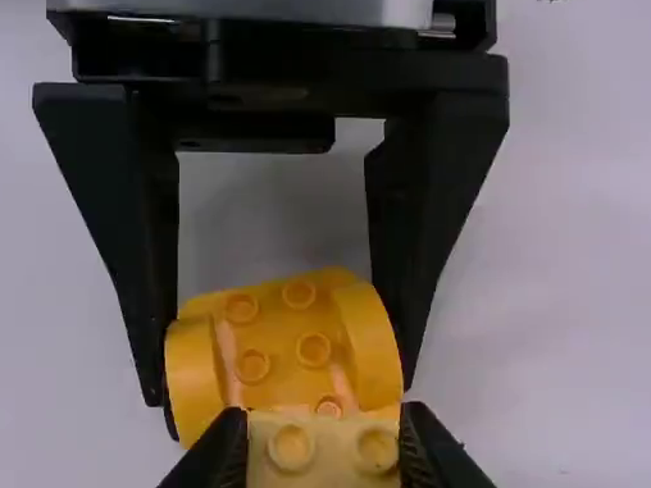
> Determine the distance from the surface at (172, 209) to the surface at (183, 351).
approximately 0.039 meters
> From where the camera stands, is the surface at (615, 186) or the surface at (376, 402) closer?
the surface at (376, 402)
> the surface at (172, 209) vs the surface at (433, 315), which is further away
the surface at (433, 315)
